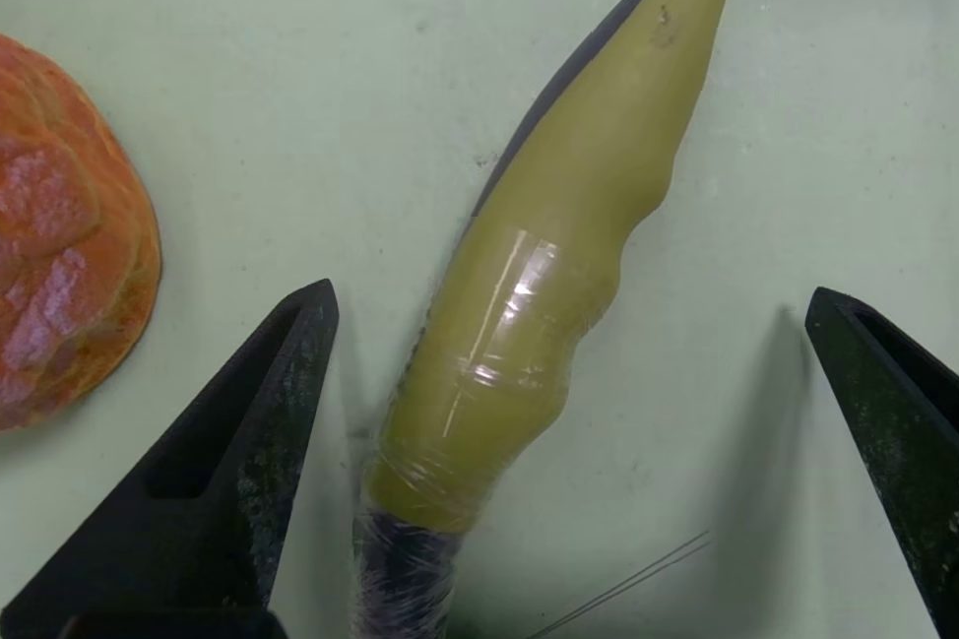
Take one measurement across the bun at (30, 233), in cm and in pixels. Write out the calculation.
Actual size ~ 6.7 cm
Edge pixels: (30, 49), (30, 424)
Apparent size = 424 - 49 = 375 px
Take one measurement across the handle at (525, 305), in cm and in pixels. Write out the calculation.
Actual size ~ 2.6 cm
Edge pixels: (447, 267), (585, 334)
Apparent size = sqrt((585 - 447)**2 + (334 - 267)**2) = 153 px
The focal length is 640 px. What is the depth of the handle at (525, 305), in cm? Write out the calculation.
Depth = focal length * actual size / apparent size = 640 * 2.6 / 153 = 10.9 cm
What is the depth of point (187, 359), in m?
0.129
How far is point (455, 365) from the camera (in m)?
0.102
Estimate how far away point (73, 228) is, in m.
0.097
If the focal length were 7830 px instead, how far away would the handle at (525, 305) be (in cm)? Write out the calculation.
Depth = focal length * actual size / apparent size = 7830 * 2.6 / 153 = 133.1 cm
